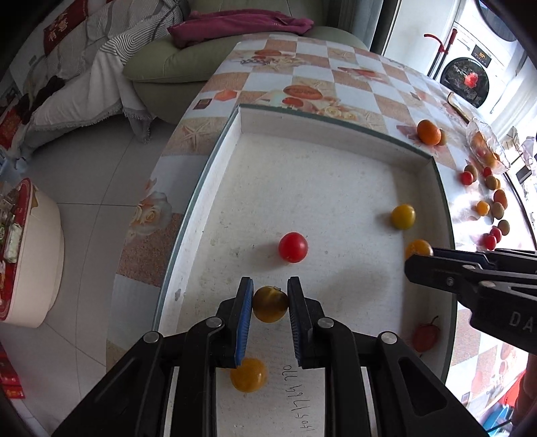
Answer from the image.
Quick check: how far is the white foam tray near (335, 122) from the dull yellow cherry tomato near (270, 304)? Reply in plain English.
Looks like 6.5 inches.
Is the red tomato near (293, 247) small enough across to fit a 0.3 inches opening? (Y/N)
N.
